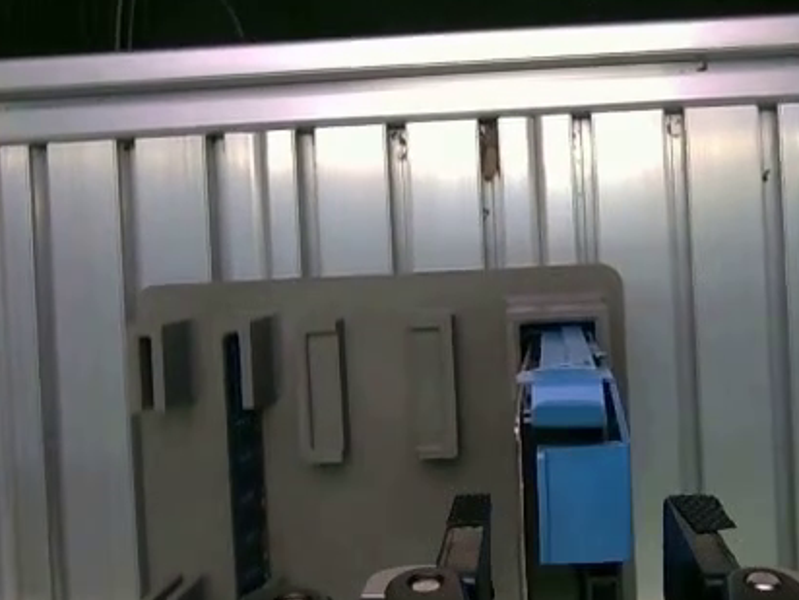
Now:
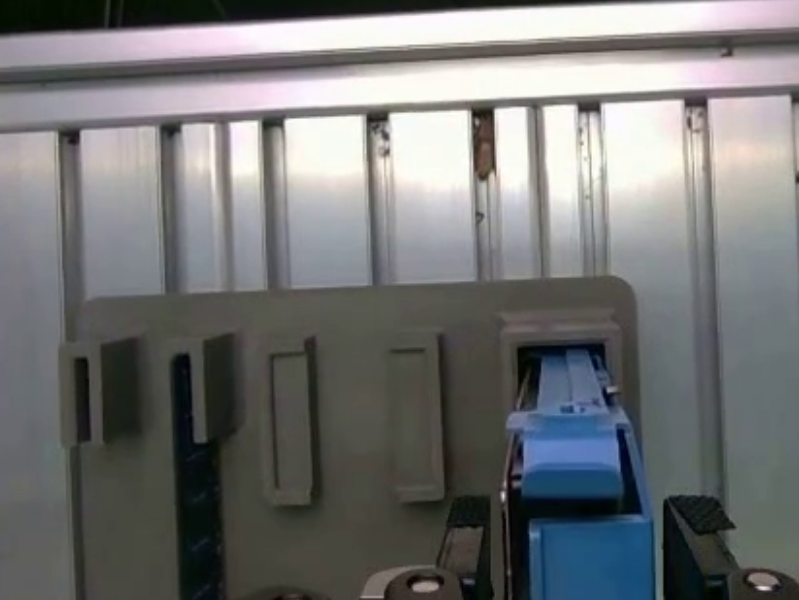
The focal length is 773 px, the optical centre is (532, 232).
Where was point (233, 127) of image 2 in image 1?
[270, 135]
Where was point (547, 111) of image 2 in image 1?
[545, 120]
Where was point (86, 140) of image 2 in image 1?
[140, 148]
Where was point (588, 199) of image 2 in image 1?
[581, 196]
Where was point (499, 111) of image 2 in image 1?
[502, 120]
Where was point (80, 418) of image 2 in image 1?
[144, 389]
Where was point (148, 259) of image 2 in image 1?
[196, 251]
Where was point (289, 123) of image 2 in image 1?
[319, 131]
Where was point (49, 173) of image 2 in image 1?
[109, 177]
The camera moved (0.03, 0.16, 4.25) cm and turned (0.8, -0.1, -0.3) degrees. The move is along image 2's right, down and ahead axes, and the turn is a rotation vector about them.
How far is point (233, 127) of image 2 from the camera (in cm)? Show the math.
Same point in image 1: (270, 135)
Lens distortion: small
Corrected for the turn = (270, 135) rotated by (-0.8, 0.1, 0.3) degrees = (272, 145)
Parallax in x = 272 - 233 = 39 px
Pixels from centre = 272 - 532 = -260 px
Depth = (focal length × move right - pixels from centre × move ahead) / parallax = (773 × 0.03 - (-260) × 4.25) / 39 = (23.19 - (-1105)) / 39 = 1128.19 / 39 = 28.9 cm
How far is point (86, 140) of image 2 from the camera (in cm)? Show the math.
Same point in image 1: (140, 148)
Lens distortion: small
Corrected for the turn = (140, 148) rotated by (-0.8, 0.1, 0.3) degrees = (143, 157)
Parallax in x = 143 - 86 = 57 px
Pixels from centre = 143 - 532 = -389 px
Depth = (focal length × move right - pixels from centre × move ahead) / parallax = (773 × 0.03 - (-389) × 4.25) / 57 = (23.19 - (-1653.25)) / 57 = 1676.44 / 57 = 29.4 cm
